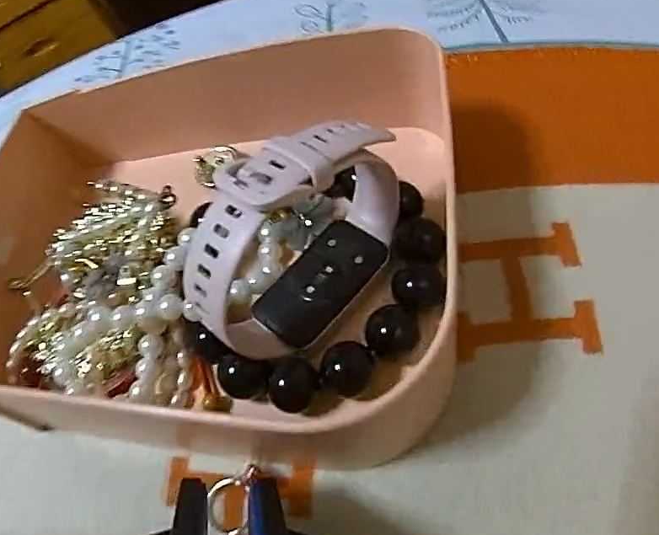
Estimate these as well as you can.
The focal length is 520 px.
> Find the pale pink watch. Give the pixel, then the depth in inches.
(291, 169), 5 inches
